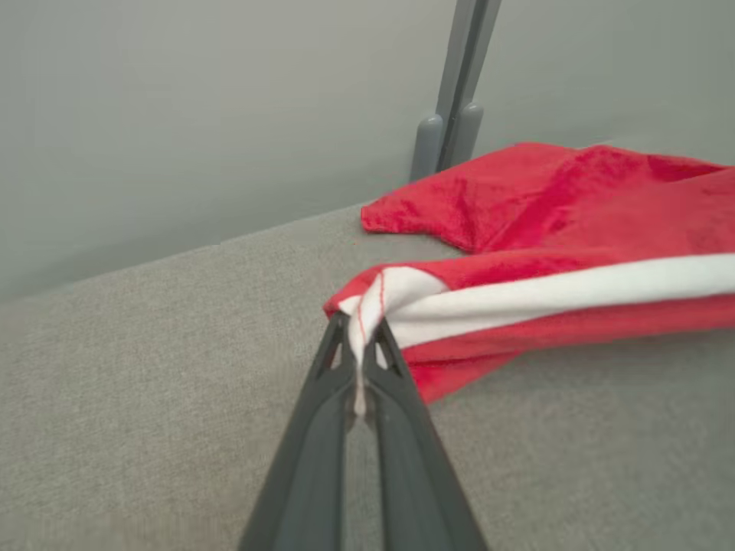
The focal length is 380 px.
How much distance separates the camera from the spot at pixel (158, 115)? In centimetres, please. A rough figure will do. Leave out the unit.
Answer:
42
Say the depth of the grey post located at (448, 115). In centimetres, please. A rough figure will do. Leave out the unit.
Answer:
58
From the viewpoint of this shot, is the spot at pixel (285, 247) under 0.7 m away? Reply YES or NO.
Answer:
YES
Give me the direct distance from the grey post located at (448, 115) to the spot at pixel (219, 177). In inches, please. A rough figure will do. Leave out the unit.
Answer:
14
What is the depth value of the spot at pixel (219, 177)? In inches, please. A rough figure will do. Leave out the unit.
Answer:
20
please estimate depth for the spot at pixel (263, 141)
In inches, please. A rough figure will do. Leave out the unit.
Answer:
19
